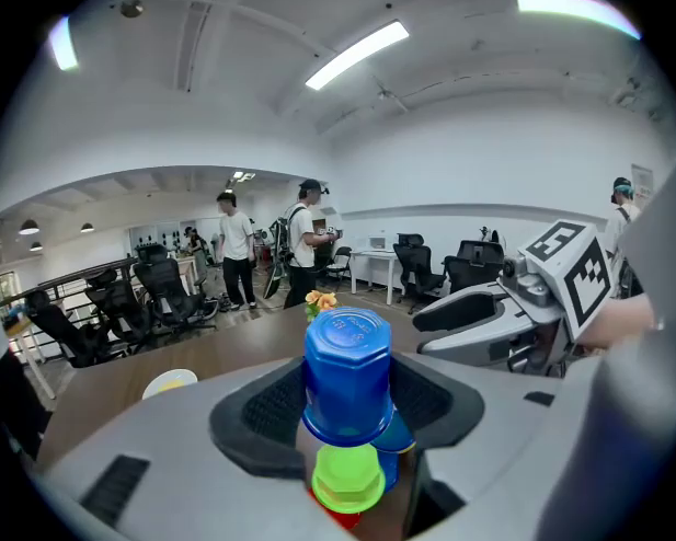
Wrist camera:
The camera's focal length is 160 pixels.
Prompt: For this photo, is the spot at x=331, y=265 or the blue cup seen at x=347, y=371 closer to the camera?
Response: blue cup seen at x=347, y=371

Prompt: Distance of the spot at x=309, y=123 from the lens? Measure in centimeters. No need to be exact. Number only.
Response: 253

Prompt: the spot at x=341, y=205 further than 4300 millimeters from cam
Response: no

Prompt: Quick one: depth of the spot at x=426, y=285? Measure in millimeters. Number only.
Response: 1892

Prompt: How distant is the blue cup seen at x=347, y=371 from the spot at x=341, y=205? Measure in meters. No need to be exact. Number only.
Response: 3.34

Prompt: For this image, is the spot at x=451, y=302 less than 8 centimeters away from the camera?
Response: no

